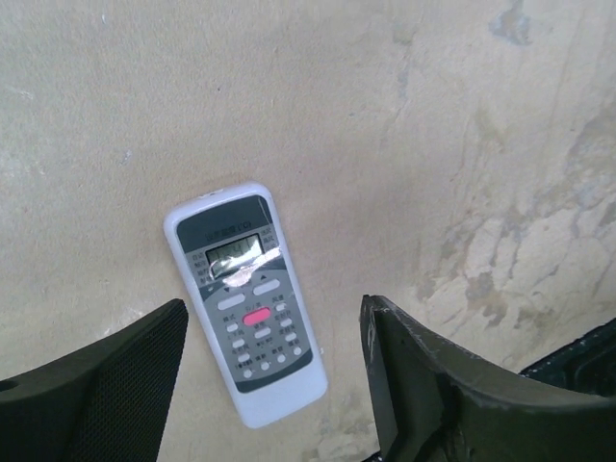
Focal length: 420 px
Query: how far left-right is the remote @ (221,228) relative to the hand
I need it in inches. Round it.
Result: 1 in left
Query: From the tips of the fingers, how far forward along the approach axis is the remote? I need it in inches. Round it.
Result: 2 in
